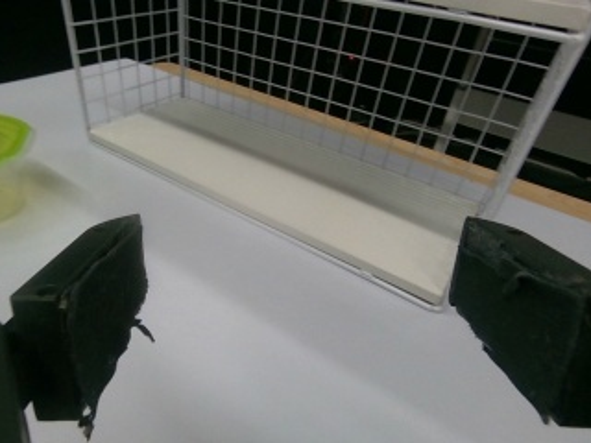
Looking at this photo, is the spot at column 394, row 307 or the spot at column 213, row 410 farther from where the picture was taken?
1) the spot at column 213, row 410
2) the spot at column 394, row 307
2) the spot at column 394, row 307
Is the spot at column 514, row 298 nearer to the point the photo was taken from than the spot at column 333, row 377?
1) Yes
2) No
1) Yes
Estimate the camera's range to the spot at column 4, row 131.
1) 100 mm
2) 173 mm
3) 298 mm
3) 298 mm
